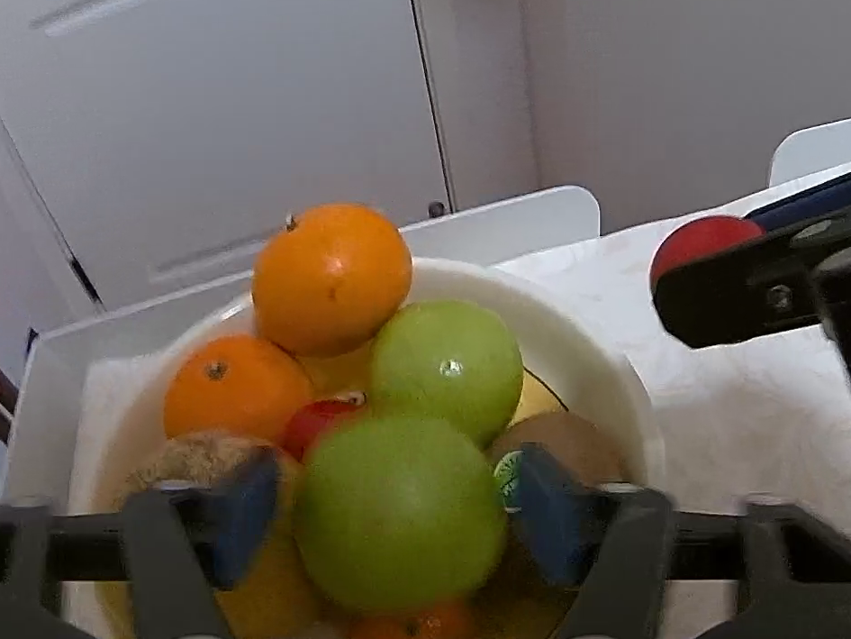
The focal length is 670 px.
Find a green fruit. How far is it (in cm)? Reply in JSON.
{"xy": [398, 507], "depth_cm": 13.6}
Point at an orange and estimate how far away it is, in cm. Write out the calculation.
Location: (333, 275)
Endpoints: (270, 339), (388, 220)
Size in the image = sqrt((388 - 270)^2 + (339 - 220)^2) = 168 px
Physical size ≈ 6.0 cm
Distance from the camera = focal length * physical size / size in the image = 670 * 6.0 / 168 = 23.9 cm
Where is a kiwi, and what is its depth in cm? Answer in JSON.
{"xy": [588, 454], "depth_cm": 18.8}
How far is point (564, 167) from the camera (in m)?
1.172
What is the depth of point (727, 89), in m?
0.593
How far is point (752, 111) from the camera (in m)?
0.563
